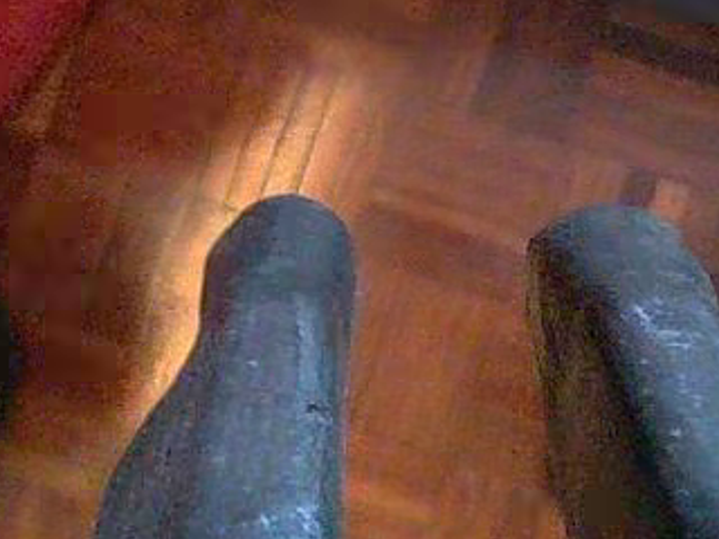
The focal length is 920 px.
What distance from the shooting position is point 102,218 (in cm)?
68.3

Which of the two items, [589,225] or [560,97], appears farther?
[560,97]

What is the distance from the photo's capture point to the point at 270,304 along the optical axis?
0.249ft

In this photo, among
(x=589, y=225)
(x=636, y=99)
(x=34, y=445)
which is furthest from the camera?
(x=34, y=445)

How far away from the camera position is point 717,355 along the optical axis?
0.069m

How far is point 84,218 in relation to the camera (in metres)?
0.684

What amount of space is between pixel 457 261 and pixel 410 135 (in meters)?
0.098

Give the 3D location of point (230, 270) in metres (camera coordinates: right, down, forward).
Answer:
(-0.012, 0.000, 0.086)

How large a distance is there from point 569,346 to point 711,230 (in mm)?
603

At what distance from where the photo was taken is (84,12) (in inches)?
25.94

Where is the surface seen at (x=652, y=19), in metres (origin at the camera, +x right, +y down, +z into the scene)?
(0.210, -0.180, 0.630)

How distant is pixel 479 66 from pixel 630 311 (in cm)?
59.2

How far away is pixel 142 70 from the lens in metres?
0.669

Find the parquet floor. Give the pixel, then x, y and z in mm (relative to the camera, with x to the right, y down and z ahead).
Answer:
(392, 113), at (23, -115, 654)

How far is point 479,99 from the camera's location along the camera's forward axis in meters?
0.646

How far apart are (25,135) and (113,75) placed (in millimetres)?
82

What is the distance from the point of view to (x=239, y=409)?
0.209 feet

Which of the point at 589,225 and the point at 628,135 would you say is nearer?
the point at 589,225
